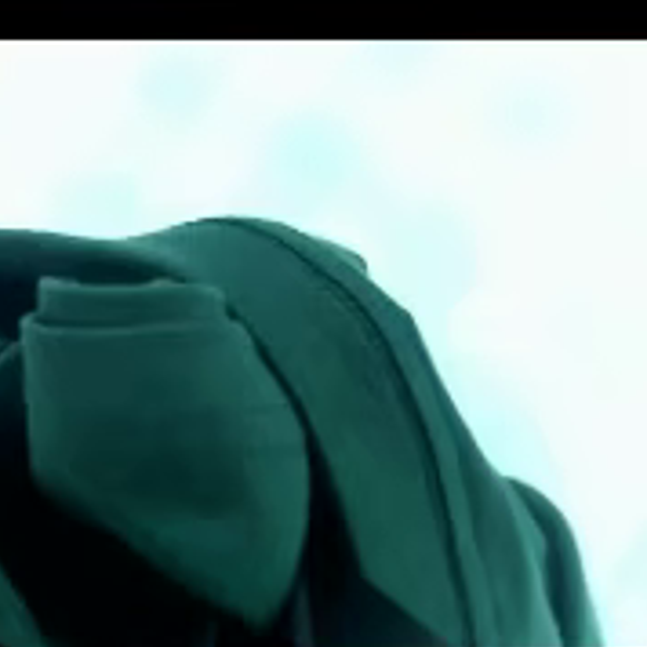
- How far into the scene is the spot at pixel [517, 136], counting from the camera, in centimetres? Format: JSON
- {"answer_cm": 40.1}
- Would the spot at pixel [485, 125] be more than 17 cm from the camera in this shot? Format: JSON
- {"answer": true}
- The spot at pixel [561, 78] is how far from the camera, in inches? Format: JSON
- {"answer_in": 16.0}
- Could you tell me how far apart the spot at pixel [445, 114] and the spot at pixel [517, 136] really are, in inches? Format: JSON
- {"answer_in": 1.4}
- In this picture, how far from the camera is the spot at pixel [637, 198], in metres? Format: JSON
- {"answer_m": 0.391}
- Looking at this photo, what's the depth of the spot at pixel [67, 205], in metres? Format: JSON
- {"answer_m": 0.386}
